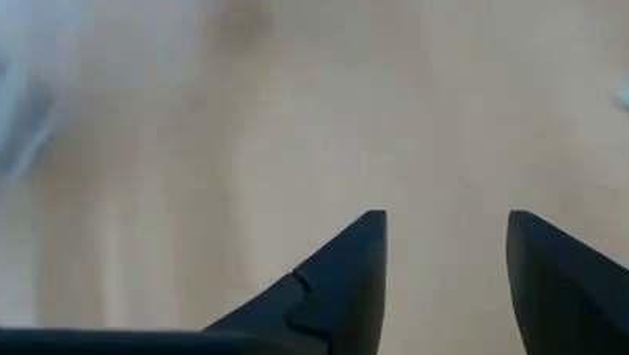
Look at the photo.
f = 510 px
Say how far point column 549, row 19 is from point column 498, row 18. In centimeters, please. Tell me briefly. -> That's roughly 3.2 cm.
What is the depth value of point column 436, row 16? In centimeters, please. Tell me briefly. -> Depth: 31.9 cm.
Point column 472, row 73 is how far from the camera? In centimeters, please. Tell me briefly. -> Estimated at 30.0 cm.
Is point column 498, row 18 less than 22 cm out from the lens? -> no
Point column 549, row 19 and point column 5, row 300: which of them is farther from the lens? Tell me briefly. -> I'd go with point column 5, row 300.
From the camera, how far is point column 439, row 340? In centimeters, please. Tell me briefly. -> 26.3 cm, roughly.
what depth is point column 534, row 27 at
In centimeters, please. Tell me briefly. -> It's 29.6 cm away.
